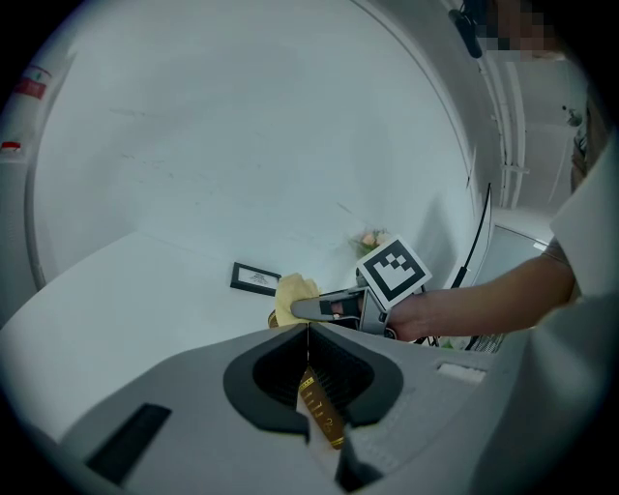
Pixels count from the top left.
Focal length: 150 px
The distance of the spot at pixel (225, 170) from the cloth seen at (293, 294) is about 35.3 centimeters.
As the crow flies, the spot at pixel (262, 336) to the spot at pixel (254, 331) is 20.1 centimeters.
Between the cloth seen at (293, 294) and the spot at pixel (208, 224), the one that comes first in depth is the cloth seen at (293, 294).
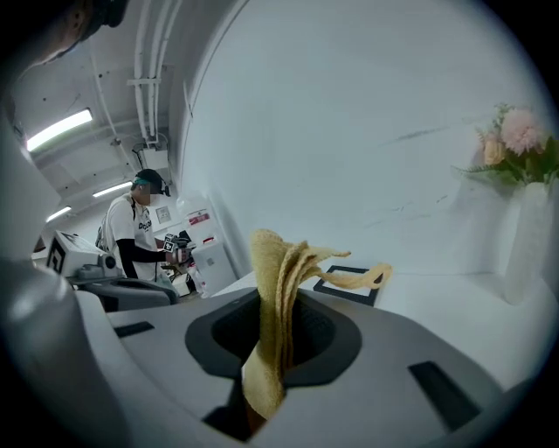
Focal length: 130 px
The distance of the cloth seen at (278, 290) from the spot at pixel (353, 150) is about 32.6 centimeters.
As the crow flies, the spot at pixel (203, 218) to the spot at pixel (254, 300) is 124.7 centimeters.
Between the spot at pixel (353, 150) and the spot at pixel (254, 300), the one that comes first in depth is the spot at pixel (254, 300).
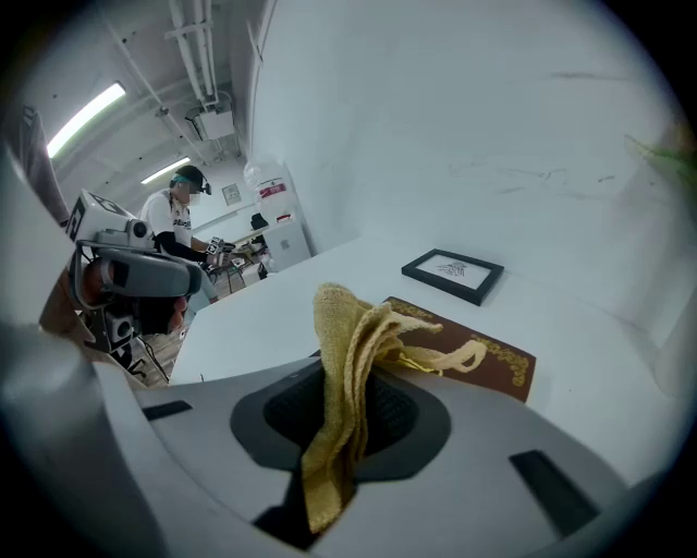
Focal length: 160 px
The distance of the book seen at (486, 353) from the cloth seen at (343, 360) is about 11.0 centimeters.
As the crow flies, the spot at pixel (402, 130) to the spot at pixel (282, 335) is 47.3 centimeters.
Between the spot at pixel (340, 217) and the cloth seen at (343, 360), the one that comes first in depth is the cloth seen at (343, 360).
